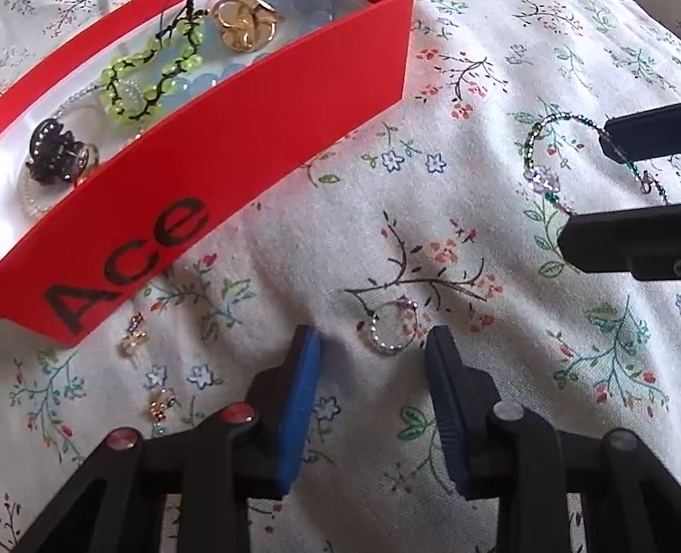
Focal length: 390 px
**Question:** Can you see a red box? True or false?
**Answer:** True

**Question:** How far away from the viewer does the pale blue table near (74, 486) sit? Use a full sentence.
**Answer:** I'd need a view that shows the pale blue table, and this one doesn't.

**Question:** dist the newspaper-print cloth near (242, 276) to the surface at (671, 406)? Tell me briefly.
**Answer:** I can't spot any newspaper-print cloth.

